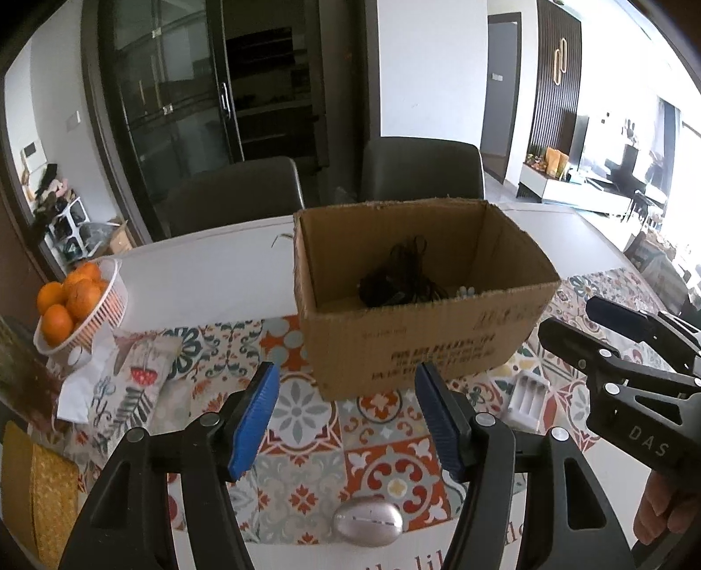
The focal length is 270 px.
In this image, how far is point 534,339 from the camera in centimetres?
32.0

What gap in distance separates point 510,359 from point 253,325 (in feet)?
1.156

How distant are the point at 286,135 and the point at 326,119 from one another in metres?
1.750

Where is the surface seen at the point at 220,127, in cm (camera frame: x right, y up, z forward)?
(-67.0, 83.1, 113.5)

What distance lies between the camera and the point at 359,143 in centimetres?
142.3

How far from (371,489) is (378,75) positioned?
142.3 centimetres

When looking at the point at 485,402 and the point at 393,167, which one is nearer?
the point at 485,402

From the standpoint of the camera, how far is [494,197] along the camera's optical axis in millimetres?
2331

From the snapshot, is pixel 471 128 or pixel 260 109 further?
pixel 260 109

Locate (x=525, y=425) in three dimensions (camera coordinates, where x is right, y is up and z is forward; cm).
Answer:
(19.1, -14.9, 22.2)

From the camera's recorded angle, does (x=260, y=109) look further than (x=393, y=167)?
Yes

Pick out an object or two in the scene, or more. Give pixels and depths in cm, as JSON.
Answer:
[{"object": "patterned tile-print tablecloth", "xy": [301, 409], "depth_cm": 27.3}]

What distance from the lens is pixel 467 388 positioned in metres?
0.280

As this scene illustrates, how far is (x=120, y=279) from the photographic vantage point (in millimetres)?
395

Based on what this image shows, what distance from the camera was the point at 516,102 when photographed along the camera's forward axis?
1912 millimetres

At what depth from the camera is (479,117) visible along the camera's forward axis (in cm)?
118.1

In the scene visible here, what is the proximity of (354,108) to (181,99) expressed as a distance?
0.953 meters

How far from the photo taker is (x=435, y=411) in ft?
0.270
